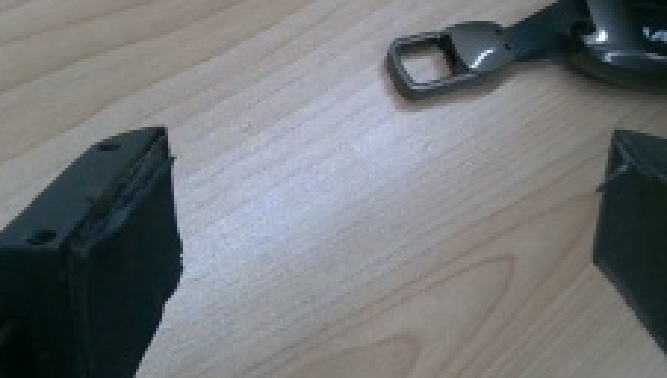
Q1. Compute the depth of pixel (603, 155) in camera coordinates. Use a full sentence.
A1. Pixel (603, 155) has a depth from the camera of 20.9 centimetres.

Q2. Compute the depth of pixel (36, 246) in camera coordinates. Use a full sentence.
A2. Pixel (36, 246) has a depth from the camera of 7.3 centimetres.

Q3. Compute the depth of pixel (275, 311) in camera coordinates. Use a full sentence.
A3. Pixel (275, 311) has a depth from the camera of 16.3 centimetres.

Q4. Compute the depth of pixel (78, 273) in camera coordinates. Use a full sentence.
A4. Pixel (78, 273) has a depth from the camera of 7.4 centimetres.

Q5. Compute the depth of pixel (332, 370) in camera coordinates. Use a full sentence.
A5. Pixel (332, 370) has a depth from the camera of 16.0 centimetres.

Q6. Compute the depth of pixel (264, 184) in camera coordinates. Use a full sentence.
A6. Pixel (264, 184) has a depth from the camera of 17.7 centimetres.

